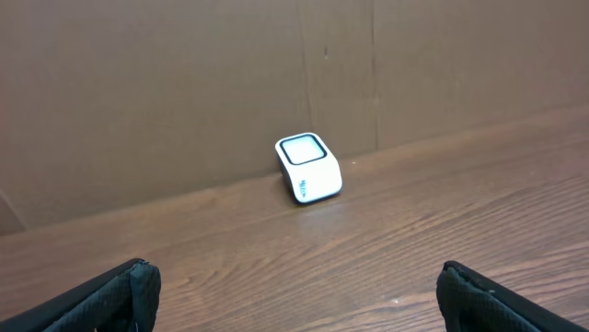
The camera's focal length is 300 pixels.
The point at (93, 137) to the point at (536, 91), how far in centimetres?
Looks like 100.1 centimeters.

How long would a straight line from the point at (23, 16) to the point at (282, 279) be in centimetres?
Roughly 58.4 centimeters in a straight line.

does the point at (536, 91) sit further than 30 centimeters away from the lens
Yes.

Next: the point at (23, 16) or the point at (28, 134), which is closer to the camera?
It looks like the point at (23, 16) is nearer.

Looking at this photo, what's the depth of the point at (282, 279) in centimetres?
It's about 38.9 centimeters away.

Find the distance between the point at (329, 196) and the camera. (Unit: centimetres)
Estimated at 54.8 centimeters.

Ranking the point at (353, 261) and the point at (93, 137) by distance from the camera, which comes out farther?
The farther one is the point at (93, 137).

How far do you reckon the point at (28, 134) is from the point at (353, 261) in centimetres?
Approximately 63.1 centimeters.

